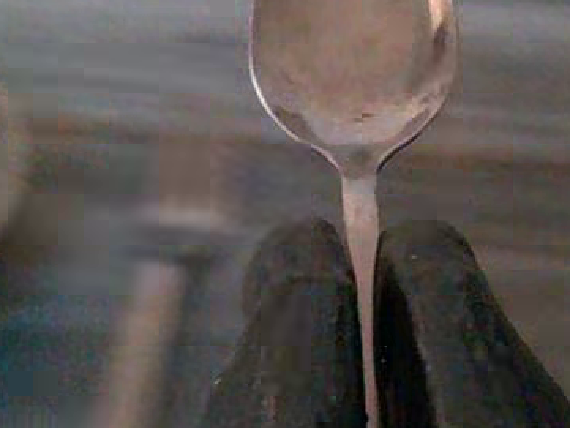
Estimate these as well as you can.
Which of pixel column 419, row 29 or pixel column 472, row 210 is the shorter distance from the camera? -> Pixel column 419, row 29.
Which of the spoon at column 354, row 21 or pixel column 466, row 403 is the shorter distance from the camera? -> Pixel column 466, row 403.
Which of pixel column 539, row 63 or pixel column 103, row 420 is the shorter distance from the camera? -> Pixel column 103, row 420.
